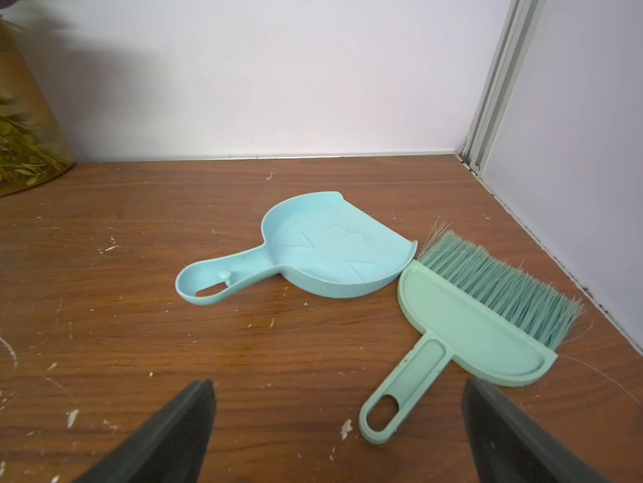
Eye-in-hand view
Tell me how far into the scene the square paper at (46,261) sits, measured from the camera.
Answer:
square paper not visible
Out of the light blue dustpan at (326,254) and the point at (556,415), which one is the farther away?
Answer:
the light blue dustpan at (326,254)
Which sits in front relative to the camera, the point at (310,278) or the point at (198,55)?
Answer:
the point at (310,278)
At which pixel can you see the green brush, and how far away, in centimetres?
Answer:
(472,331), 20.1 cm
